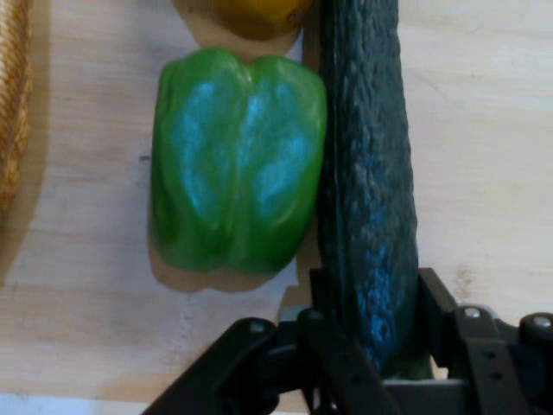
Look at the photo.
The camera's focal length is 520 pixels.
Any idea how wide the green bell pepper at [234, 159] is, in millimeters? Maybe 58 millimeters.
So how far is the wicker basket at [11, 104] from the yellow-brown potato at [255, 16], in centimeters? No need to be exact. roughly 10 centimeters
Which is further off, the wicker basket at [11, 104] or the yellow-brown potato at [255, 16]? My answer is the yellow-brown potato.
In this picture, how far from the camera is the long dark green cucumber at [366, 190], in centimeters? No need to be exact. It's about 17 centimeters away.
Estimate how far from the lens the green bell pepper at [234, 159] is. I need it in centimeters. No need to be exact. Around 18 centimeters.
